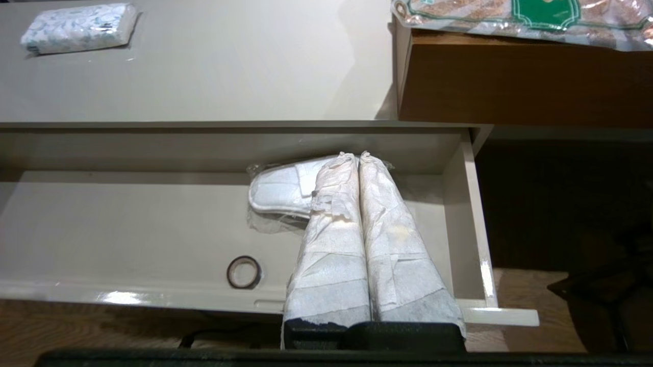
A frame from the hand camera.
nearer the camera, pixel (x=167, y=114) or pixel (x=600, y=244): Pixel (x=167, y=114).
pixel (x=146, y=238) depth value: 0.669 m.
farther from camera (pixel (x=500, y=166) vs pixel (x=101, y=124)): Pixel (x=500, y=166).
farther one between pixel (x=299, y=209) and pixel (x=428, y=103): Pixel (x=299, y=209).
